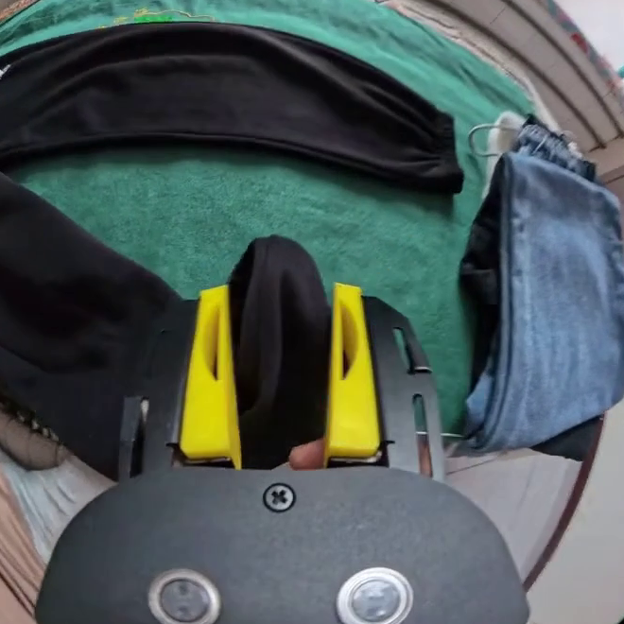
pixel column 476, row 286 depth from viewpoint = 33.3 centimetres.
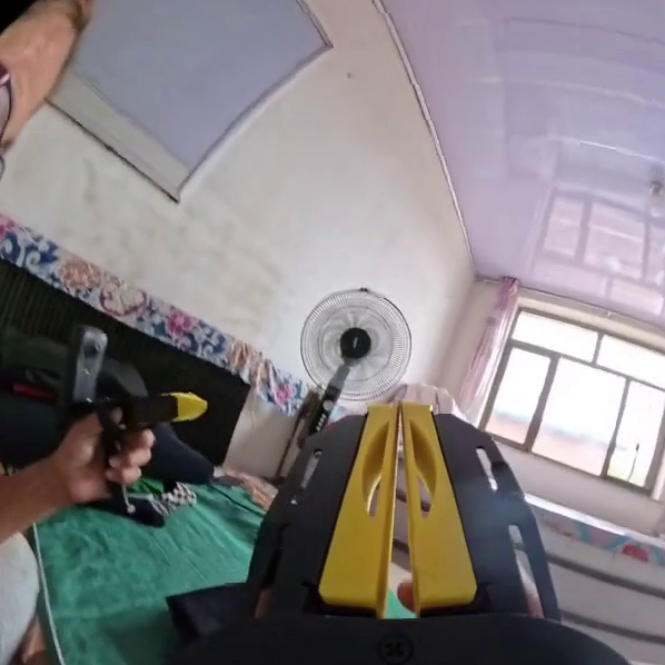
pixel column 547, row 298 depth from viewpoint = 437.3 centimetres.
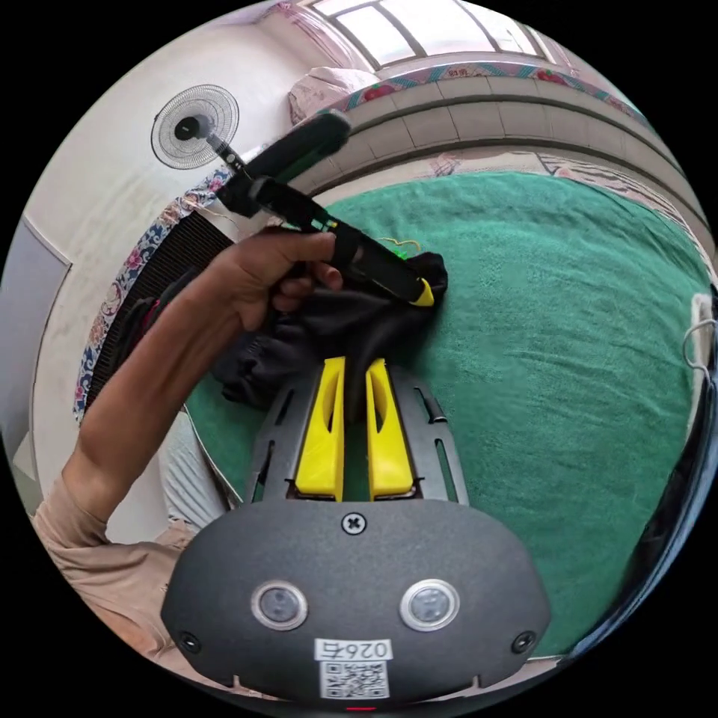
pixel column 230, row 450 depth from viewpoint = 45.6 centimetres.
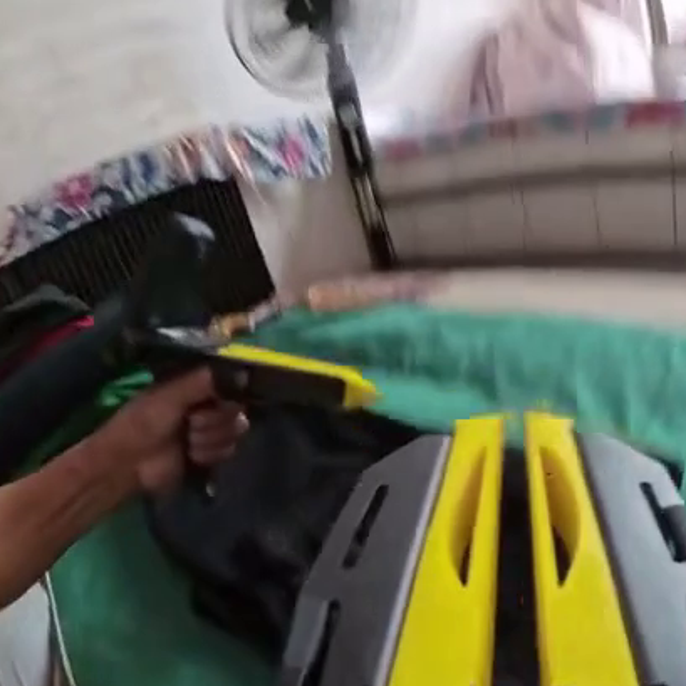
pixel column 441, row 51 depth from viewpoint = 276.8 centimetres.
